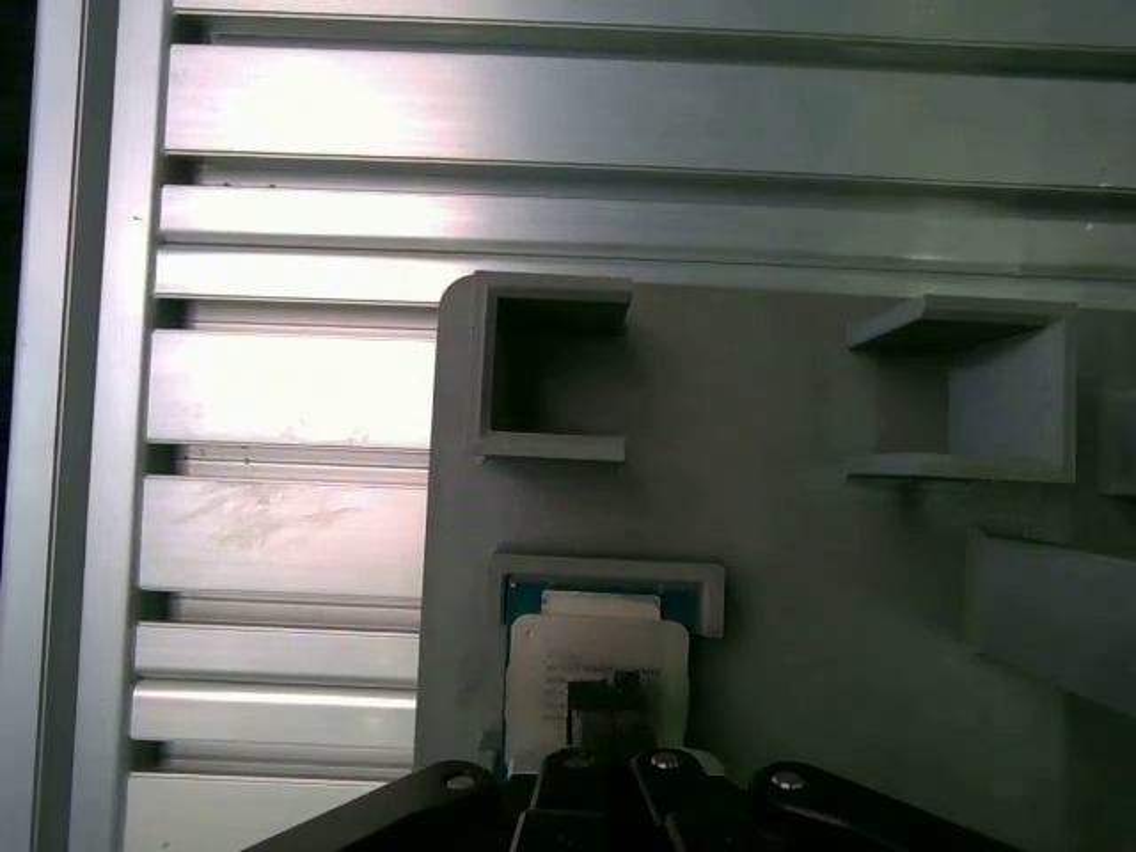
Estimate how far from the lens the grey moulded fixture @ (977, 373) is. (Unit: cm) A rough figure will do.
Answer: 17
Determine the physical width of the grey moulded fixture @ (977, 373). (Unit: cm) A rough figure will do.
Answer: 5
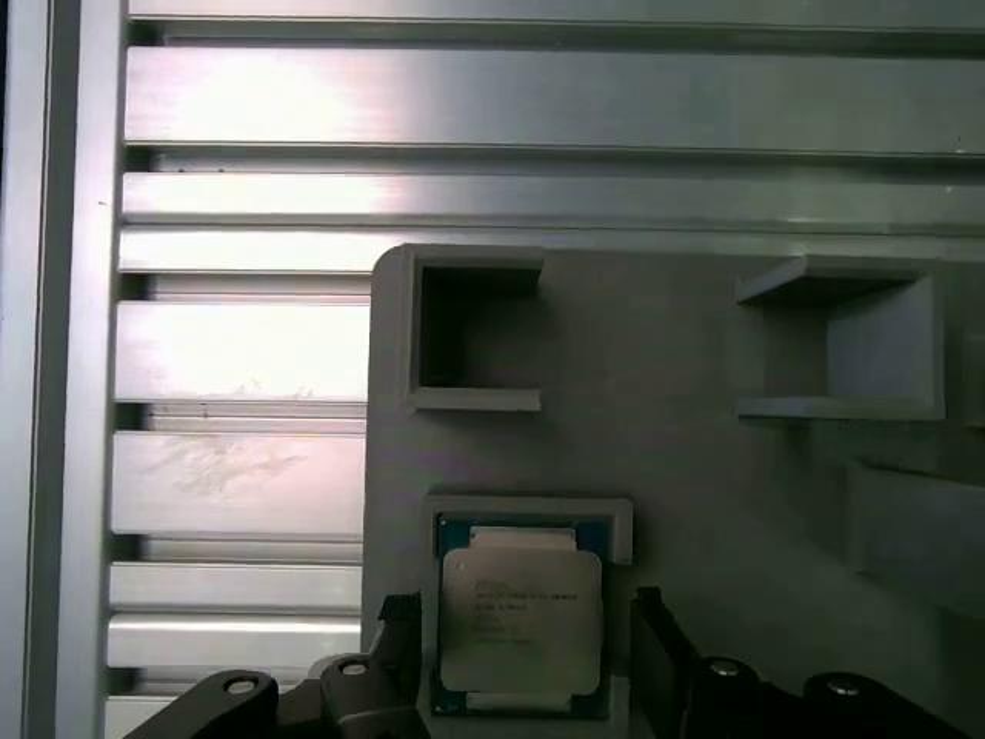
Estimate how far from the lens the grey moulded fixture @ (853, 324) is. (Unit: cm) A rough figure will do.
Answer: 17
